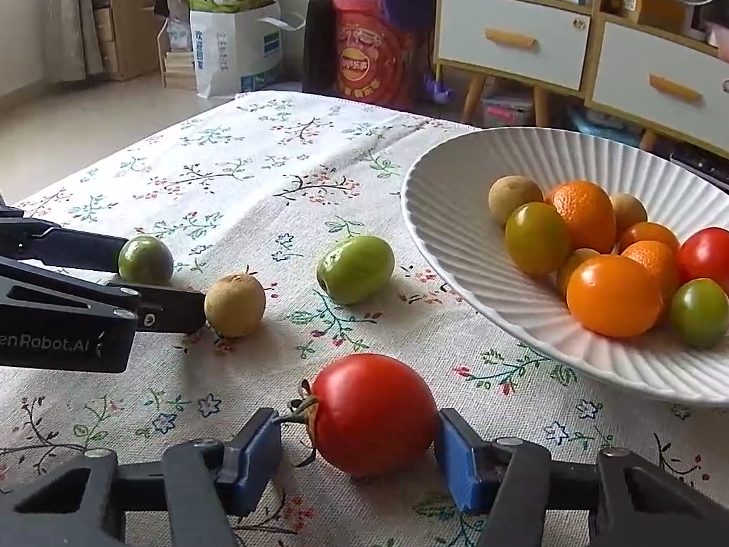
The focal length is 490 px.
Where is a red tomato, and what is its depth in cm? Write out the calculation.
Location: (373, 413)
Edges: (312, 441), (428, 387)
Apparent size = √((428 - 312)² + (441 - 387)²) = 128 px
Real size ≈ 3.4 cm
Distance = focal length · real size / apparent size = 490 · 3.4 / 128 = 13.0 cm
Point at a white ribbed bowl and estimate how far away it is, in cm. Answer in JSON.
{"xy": [445, 178], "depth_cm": 22.4}
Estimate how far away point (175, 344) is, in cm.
19.5
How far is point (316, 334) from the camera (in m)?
0.201
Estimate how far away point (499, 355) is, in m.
0.188
